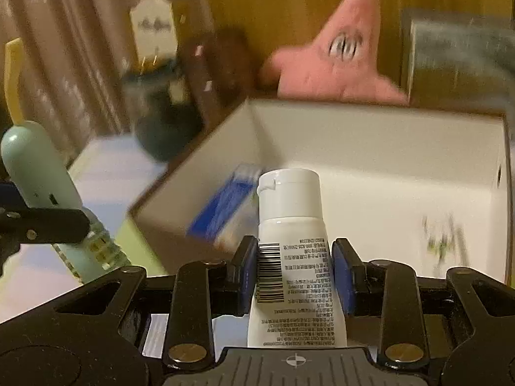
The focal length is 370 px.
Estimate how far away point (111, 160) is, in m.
0.65
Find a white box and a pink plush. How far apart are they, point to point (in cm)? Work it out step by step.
White box: pixel (393, 169), depth ≈ 47.6 cm
Pink plush: pixel (335, 66), depth ≈ 49.0 cm
Difference across the image ≈ 15.7 cm
Depth difference = 49.0 - 47.6 = 1.4 cm
Distance = √(difference across the image² + depth difference²) = √(15.7² + 1.4²) = 15.8 cm
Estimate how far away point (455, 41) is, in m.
0.50
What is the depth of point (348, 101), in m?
0.45
